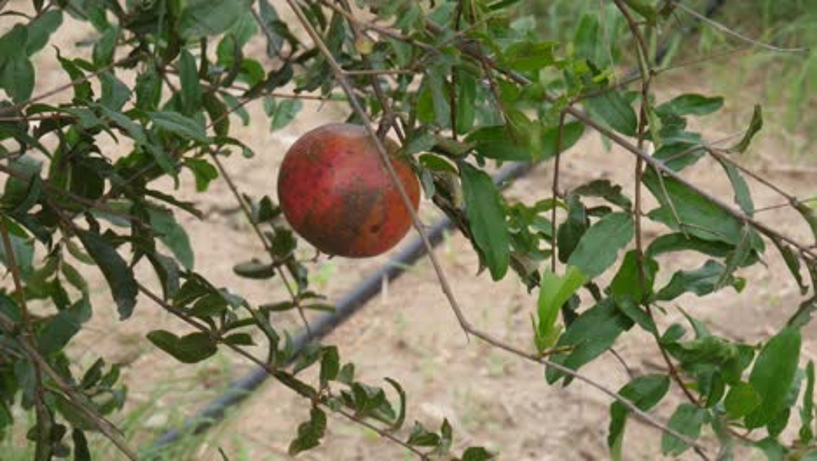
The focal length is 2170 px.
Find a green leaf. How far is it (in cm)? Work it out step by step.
Location: (486, 219)
Edge pixels: (468, 165), (503, 276)
Apparent size = √((503 - 468)² + (276 - 165)²) = 116 px
Actual size ≈ 6.1 cm
Distance from the camera = focal length × actual size / apparent size = 2170 × 6.1 / 116 = 114.1 cm
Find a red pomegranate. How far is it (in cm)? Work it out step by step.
Location: (344, 192)
Edge pixels: (290, 147), (400, 238)
Apparent size = √((400 - 290)² + (238 - 147)²) = 143 px
Actual size ≈ 7.7 cm
Distance from the camera = focal length × actual size / apparent size = 2170 × 7.7 / 143 = 116.8 cm
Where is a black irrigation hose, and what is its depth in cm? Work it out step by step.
Location: (330, 318)
Edge pixels: (152, 447), (526, 165)
Apparent size = √((526 - 152)² + (447 - 165)²) = 468 px
Actual size ≈ 45.3 cm
Distance from the camera = focal length × actual size / apparent size = 2170 × 45.3 / 468 = 210.0 cm
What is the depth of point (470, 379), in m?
1.98
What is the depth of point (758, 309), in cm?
212.6
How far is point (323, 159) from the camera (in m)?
1.17
